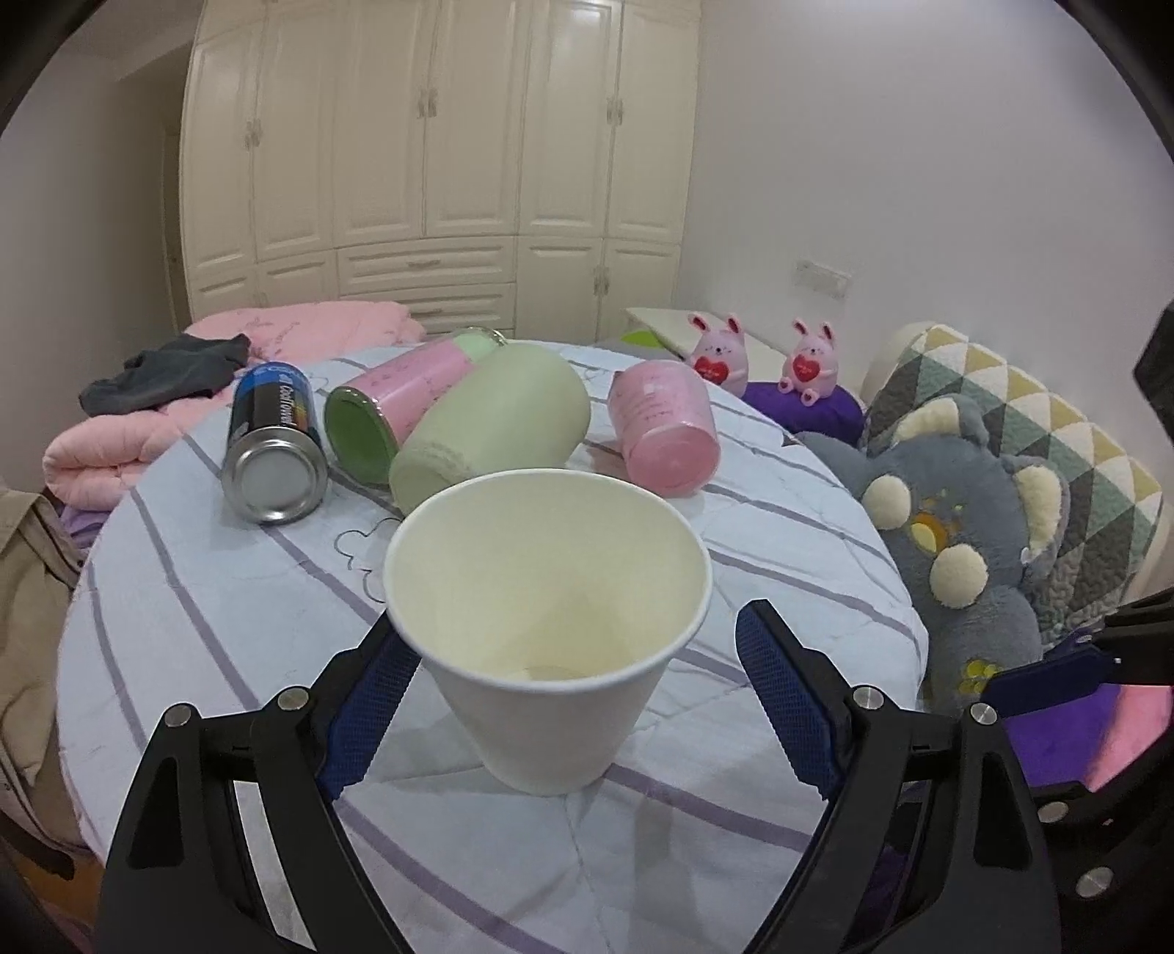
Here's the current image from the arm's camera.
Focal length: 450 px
Left/right direction to push the blue-and-black can @ x=275, y=461 to the white paper cup @ x=544, y=594: right.
Judged by distance to the camera, the pink cup @ x=658, y=402 versus the white paper cup @ x=544, y=594 is farther.
To reach the blue-and-black can @ x=275, y=461, the pink cup @ x=658, y=402 would have to move horizontally in the image, toward the left.
The depth of the blue-and-black can @ x=275, y=461 relative to the white paper cup @ x=544, y=594, from the camera's perspective: farther.
In image terms, the vertical direction the white paper cup @ x=544, y=594 must move to reach the pink cup @ x=658, y=402 is up.
